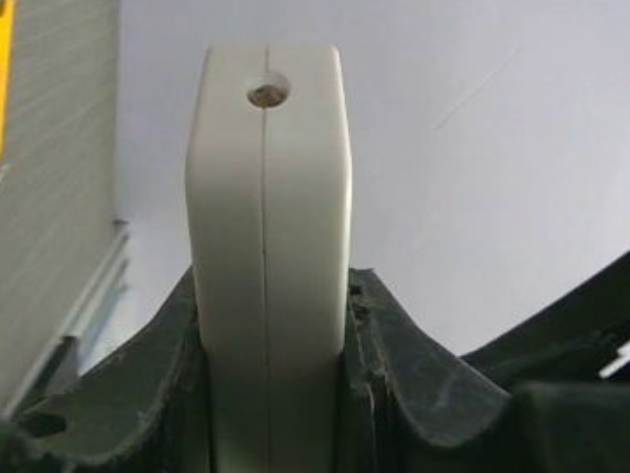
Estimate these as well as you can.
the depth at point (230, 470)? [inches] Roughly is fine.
4 inches.
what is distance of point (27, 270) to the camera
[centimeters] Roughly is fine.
48 centimeters.
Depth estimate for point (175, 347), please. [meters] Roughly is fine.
0.10 meters.
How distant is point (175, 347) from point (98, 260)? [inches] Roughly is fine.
24 inches.
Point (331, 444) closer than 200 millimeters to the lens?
Yes.
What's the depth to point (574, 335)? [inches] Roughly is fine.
10 inches.
